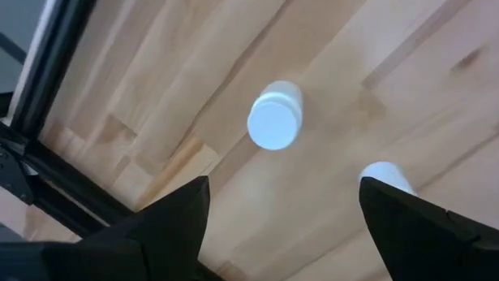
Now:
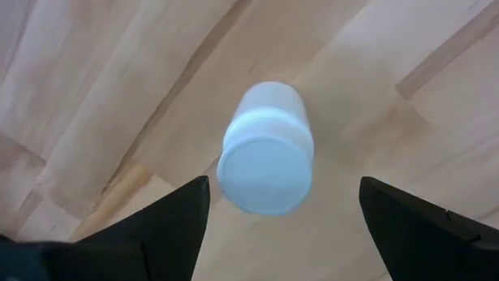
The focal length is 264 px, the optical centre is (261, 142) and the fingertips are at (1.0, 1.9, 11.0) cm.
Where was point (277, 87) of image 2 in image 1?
[286, 84]
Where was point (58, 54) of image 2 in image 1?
[153, 66]
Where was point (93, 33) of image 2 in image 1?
[175, 53]
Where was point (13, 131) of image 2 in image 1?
[120, 114]
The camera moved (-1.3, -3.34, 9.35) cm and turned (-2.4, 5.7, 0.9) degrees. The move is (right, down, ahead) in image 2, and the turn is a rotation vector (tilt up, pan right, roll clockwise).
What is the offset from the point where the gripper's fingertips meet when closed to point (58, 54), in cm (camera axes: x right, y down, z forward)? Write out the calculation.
Same point in image 1: (153, 66)
Lens distortion: small
Without the rotation = (153, 66) rotated by (2.4, -5.7, -0.9) degrees = (118, 52)
Disparity in x = 118 - 58 = 60 px
Pixels from centre = 118 - 261 = -143 px
Depth = (focal length * move right - pixels from centre * move ahead) / disparity = (264 * (-1.3) - (-143) * 9.35) / 60 = (-343.2 - (-1337.05)) / 60 = 993.85 / 60 = 16.6 cm
Right of the camera ~ -13.0 cm
Down from the camera ~ -5.6 cm
From the fingertips = (right, down, depth) - fingertips = (-13.0, -5.6, 16.6) - (1.0, 1.9, 11.0) = (-14.0, -7.5, 5.6) cm
Between the fingers? no
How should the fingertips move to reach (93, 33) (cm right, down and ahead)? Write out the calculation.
Same point in image 1: (175, 53)
Lens distortion: small
Without the rotation = (175, 53) rotated by (2.4, -5.7, -0.9) degrees = (142, 38)
Disparity in x = 142 - 93 = 49 px
Pixels from centre = 142 - 261 = -119 px
Depth = (focal length * move right - pixels from centre * move ahead) / disparity = (264 * (-1.3) - (-119) * 9.35) / 49 = (-343.2 - (-1112.65)) / 49 = 769.45 / 49 = 15.7 cm
Right of the camera ~ -10.2 cm
Down from the camera ~ -6.6 cm
From the fingertips = (right, down, depth) - fingertips = (-10.2, -6.6, 15.7) - (1.0, 1.9, 11.0) = (-11.2, -8.5, 4.7) cm
Between the fingers? no
